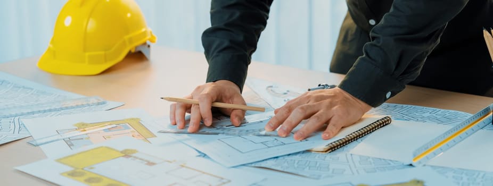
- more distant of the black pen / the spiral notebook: the black pen
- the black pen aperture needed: 1 centimetre
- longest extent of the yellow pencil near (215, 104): 18 centimetres
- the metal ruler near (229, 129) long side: 20 centimetres
